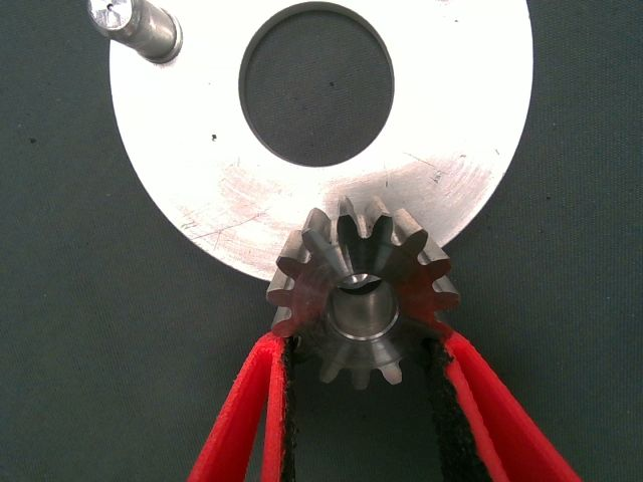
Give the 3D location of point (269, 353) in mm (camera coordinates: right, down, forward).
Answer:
(-12, 23, 83)

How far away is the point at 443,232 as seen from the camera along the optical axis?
0.14 metres

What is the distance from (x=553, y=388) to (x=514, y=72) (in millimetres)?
121

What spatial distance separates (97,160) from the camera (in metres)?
0.14

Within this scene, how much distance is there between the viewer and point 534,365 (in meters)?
0.15

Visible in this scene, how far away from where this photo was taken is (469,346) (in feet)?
0.27

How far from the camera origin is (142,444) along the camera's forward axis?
171 millimetres

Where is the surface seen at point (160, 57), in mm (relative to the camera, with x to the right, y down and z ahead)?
(-55, -64, 129)

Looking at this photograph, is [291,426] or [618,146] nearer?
[291,426]

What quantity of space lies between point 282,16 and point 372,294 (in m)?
0.10

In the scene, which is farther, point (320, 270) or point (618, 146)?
point (618, 146)

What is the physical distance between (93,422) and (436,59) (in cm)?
20.1

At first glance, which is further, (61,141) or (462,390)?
(61,141)

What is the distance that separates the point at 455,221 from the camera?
0.452ft

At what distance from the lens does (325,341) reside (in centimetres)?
8.6

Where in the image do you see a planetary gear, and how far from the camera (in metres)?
(362,296), 0.093 metres

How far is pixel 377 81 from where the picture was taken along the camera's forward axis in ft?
0.43

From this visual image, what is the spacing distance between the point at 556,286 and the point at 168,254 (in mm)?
149
